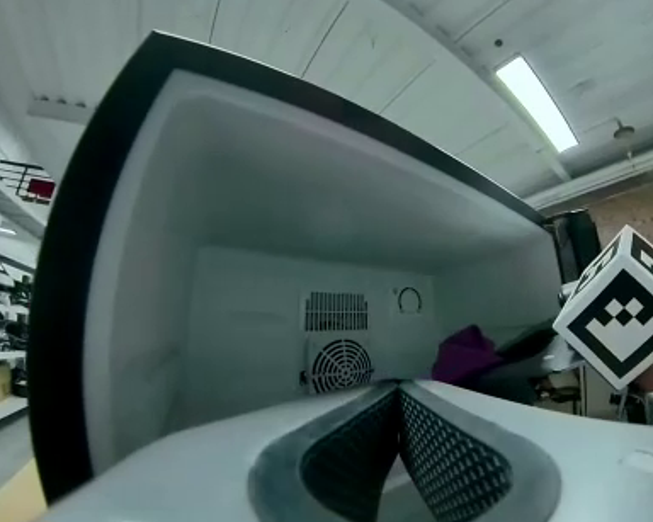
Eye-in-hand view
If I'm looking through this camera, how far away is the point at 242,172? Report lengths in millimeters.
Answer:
147 millimeters
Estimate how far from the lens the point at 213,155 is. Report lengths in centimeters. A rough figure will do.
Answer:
13 centimeters
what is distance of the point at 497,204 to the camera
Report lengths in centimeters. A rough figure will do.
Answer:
18 centimeters
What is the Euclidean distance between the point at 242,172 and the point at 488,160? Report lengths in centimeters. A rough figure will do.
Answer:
306 centimeters
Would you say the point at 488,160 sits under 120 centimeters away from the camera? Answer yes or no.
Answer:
No
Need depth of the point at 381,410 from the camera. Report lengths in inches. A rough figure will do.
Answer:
4 inches
